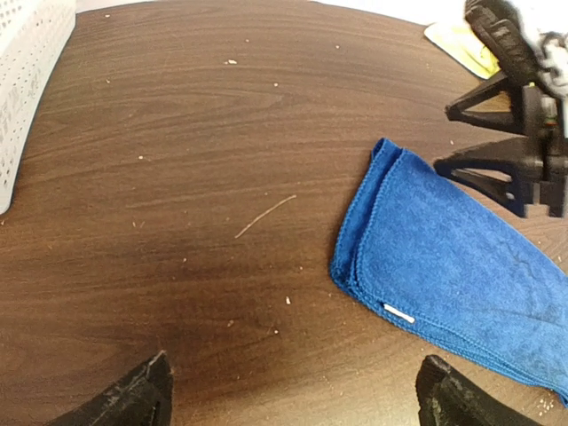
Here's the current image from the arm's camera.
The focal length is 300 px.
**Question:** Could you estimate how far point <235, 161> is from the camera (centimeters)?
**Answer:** Approximately 22.2 cm

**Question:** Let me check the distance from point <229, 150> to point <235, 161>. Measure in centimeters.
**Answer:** Approximately 1.1 cm

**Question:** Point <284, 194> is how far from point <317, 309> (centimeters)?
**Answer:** Approximately 8.5 cm

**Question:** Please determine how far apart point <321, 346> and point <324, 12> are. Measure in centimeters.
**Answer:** Approximately 42.7 cm

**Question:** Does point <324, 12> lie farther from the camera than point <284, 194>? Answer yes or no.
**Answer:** Yes

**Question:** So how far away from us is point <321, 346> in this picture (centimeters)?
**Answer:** Approximately 17.8 cm

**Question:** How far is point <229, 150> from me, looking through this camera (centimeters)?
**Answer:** Approximately 22.5 cm

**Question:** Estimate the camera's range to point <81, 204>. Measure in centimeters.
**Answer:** Approximately 18.1 cm

